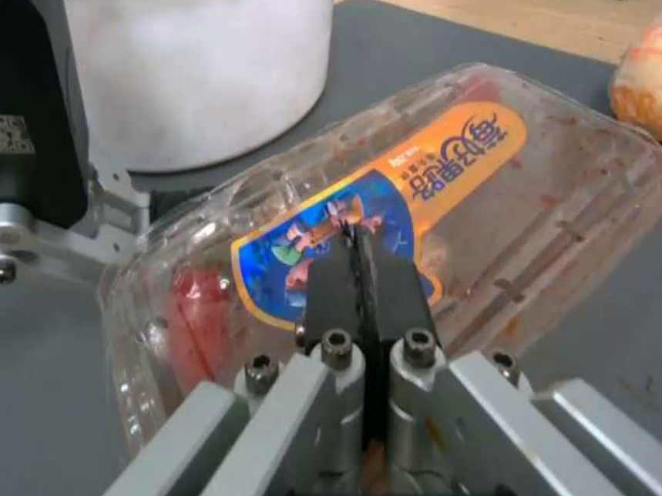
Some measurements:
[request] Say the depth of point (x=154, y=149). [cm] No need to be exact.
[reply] 20 cm.
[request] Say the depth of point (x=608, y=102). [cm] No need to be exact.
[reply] 25 cm.
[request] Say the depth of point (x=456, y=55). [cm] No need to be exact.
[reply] 30 cm.
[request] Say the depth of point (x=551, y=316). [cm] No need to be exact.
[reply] 14 cm.
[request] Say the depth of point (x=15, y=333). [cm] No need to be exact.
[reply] 16 cm.
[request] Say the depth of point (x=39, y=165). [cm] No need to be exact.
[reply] 11 cm.
